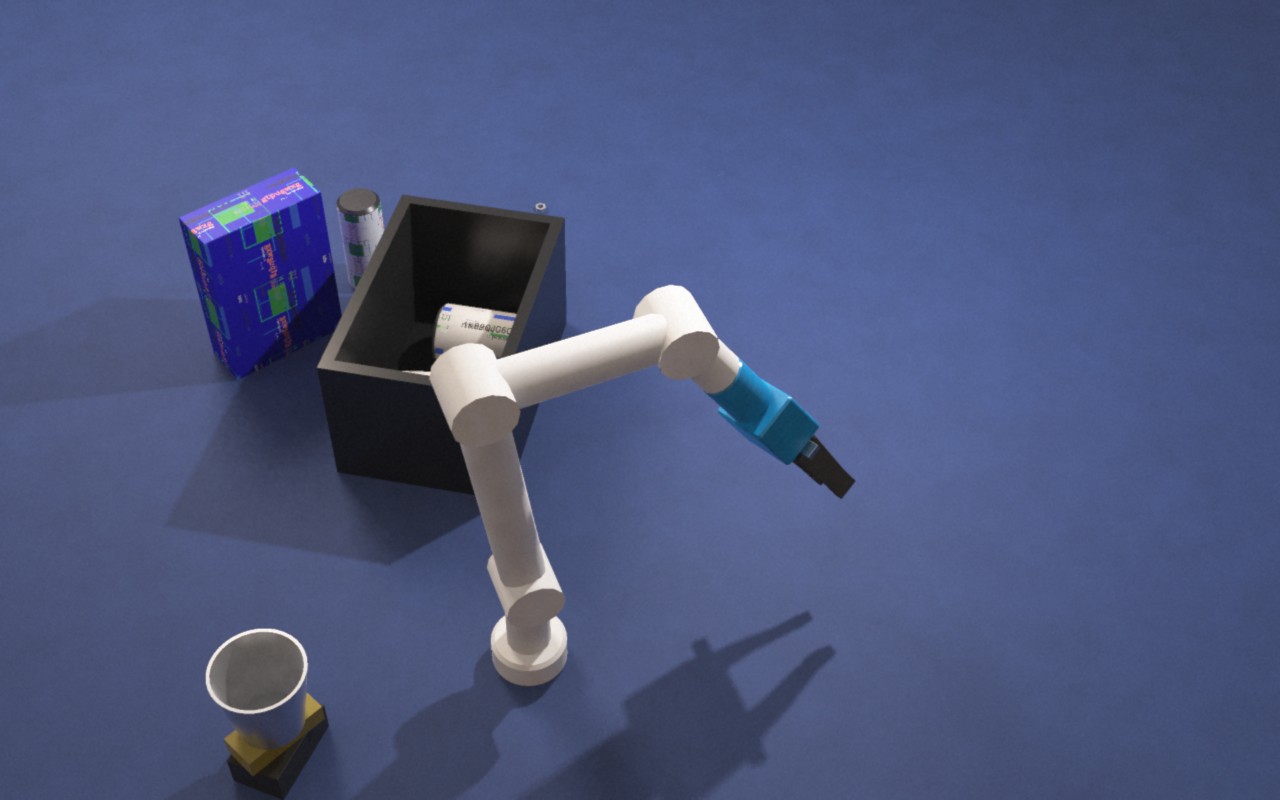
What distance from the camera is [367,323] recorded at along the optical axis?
167.0cm

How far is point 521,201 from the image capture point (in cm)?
203.6

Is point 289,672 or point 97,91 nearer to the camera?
point 289,672

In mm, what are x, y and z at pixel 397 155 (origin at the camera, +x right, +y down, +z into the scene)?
(-345, -348, 2101)

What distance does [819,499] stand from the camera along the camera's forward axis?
5.505 ft

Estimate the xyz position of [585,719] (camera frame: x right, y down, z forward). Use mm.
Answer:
(-54, 319, 1474)

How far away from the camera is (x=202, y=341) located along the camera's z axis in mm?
1832

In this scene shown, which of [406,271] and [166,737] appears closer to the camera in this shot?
[166,737]

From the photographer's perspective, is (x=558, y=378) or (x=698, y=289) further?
(x=698, y=289)

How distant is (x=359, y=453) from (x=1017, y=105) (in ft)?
3.808

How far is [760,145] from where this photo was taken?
213.6 centimetres

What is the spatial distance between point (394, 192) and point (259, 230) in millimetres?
394

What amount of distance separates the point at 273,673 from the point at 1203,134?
155.7cm

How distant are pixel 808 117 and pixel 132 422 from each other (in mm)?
1057

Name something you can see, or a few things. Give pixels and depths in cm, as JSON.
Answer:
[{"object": "box", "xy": [263, 271], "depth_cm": 171.2}]

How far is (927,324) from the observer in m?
1.883

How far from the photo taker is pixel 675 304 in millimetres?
1324

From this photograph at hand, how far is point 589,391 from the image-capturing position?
178.7 centimetres
